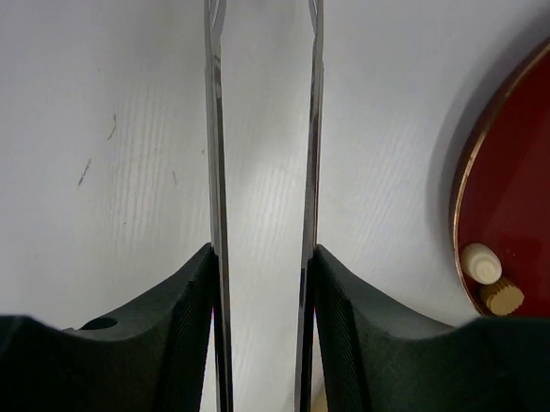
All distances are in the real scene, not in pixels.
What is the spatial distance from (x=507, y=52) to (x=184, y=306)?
10.64 inches

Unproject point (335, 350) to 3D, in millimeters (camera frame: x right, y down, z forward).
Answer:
(15, 37, 94)

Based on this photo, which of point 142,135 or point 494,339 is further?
point 142,135

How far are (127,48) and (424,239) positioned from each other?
10.16 inches

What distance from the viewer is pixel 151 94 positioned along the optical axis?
24.8 centimetres

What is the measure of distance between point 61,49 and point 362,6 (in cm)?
19.4

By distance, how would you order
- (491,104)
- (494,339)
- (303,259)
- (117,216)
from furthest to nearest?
1. (303,259)
2. (117,216)
3. (491,104)
4. (494,339)

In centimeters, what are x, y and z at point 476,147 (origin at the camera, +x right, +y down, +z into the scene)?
(13.1, -3.8, 24.1)

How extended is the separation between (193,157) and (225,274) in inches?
3.93

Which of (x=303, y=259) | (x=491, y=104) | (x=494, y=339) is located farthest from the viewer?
(x=303, y=259)

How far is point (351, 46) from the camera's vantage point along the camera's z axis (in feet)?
0.80

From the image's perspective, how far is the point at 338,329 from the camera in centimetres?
9.1

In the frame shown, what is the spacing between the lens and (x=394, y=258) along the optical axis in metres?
0.30

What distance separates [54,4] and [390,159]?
0.24 meters

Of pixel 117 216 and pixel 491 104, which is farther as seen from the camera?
pixel 117 216

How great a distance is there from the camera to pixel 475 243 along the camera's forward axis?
297mm

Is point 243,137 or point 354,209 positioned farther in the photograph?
point 354,209

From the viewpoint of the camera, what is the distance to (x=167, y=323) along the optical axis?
0.07m

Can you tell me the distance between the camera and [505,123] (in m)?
0.26

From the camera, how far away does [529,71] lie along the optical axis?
225 millimetres

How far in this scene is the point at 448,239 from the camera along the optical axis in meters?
0.30

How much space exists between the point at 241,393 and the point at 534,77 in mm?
355

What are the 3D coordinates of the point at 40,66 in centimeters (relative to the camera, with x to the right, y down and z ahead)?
(-15.3, -9.1, 23.8)
